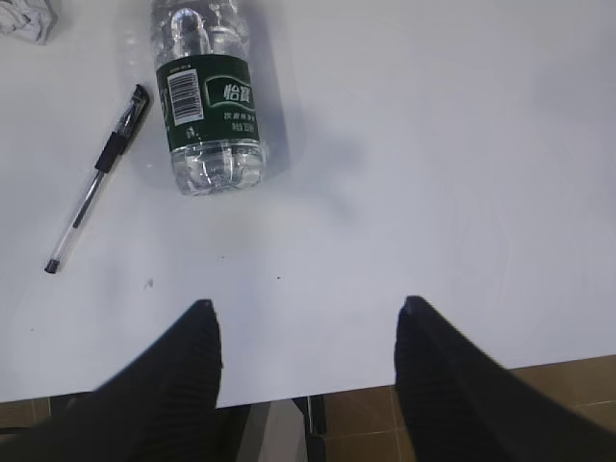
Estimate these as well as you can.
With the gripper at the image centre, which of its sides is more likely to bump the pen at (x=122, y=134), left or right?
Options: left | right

left

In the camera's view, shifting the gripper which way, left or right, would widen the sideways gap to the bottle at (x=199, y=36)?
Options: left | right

right

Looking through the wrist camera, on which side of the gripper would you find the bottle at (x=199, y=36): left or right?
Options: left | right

left

